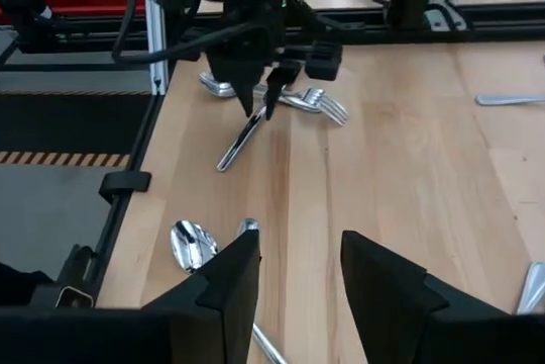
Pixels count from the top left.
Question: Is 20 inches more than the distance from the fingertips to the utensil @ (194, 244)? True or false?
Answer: True

